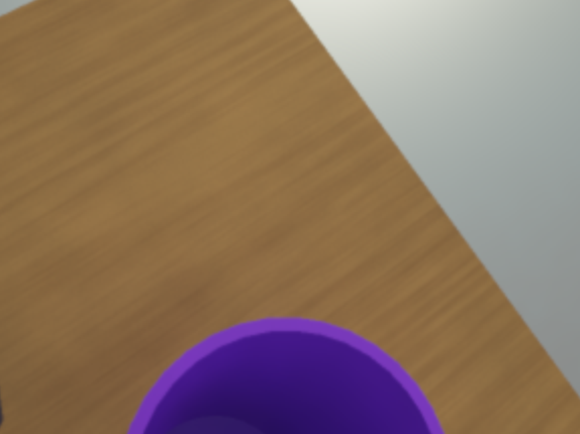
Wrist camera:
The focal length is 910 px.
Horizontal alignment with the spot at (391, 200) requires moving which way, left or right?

right

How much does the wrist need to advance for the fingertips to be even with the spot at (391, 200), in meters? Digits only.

0.192

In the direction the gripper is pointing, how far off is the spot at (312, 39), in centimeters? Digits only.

21.9

